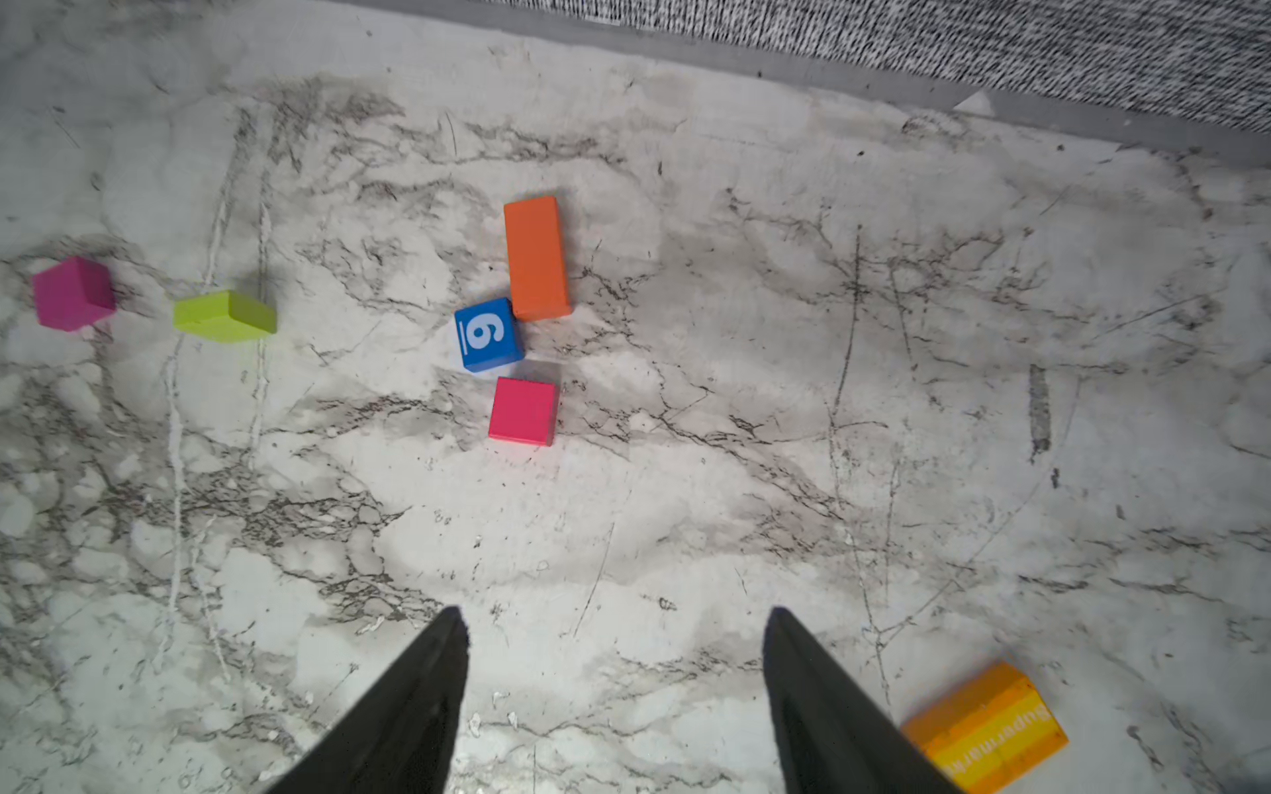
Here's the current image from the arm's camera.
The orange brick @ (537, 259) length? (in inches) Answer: around 2.5 in
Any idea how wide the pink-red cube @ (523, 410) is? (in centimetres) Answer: 3.2 cm or so.
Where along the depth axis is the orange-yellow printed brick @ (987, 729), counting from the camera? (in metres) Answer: Close to 0.188 m.
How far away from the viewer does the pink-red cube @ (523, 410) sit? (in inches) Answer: Roughly 8.8 in.
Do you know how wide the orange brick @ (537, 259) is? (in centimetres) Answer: Somewhere near 3.0 cm.
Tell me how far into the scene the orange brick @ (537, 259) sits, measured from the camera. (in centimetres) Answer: Estimated at 23.8 cm.
